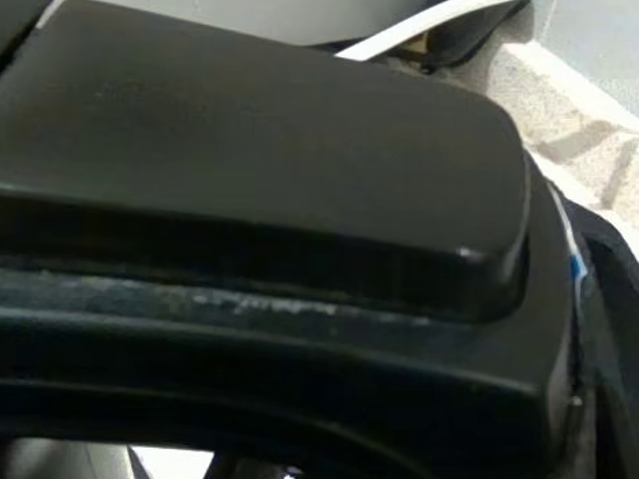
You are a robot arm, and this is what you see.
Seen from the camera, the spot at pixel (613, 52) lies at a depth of 46.1 cm.
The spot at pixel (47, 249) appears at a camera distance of 6.3 cm.
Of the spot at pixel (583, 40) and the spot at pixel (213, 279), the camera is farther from the spot at pixel (583, 40).
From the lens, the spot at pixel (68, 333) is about 6.1 cm away.
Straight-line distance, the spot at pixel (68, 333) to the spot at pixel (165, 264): 0.8 cm.
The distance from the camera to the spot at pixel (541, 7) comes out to 49.7 cm.
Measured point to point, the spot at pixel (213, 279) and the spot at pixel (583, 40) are 45.6 cm apart.
